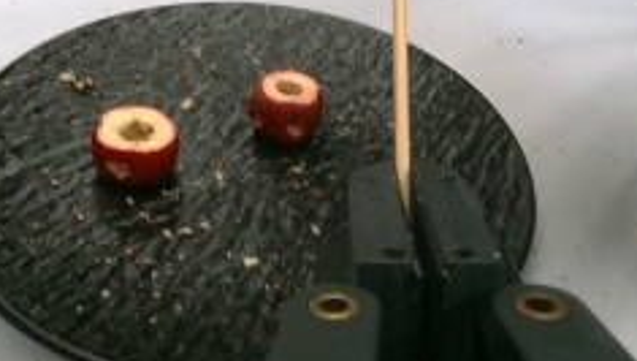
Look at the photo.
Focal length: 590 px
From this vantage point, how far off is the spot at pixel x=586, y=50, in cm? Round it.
Somewhere near 36 centimetres.
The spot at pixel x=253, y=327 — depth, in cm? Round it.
It's 17 centimetres away.
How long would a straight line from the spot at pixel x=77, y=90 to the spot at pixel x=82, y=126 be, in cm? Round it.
2 centimetres or so.
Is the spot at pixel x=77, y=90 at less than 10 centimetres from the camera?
No
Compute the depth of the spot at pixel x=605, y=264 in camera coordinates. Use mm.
Roughly 225 millimetres.
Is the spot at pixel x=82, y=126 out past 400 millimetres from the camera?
No
